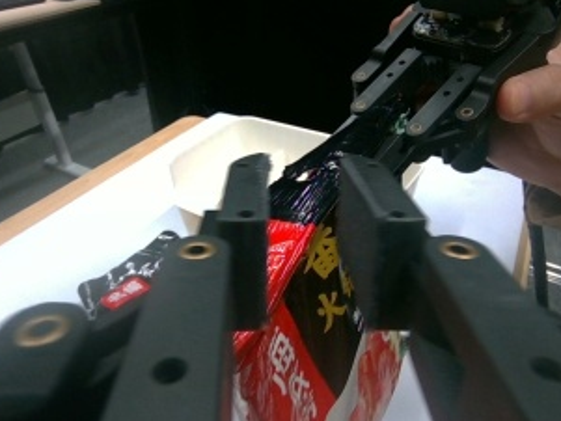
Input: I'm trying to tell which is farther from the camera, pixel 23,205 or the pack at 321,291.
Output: pixel 23,205
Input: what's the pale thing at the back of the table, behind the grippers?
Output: it's an off-white plastic bin or tray.
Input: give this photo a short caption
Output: grippers handling a snack packet
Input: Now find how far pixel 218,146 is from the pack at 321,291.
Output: 34.7 centimetres
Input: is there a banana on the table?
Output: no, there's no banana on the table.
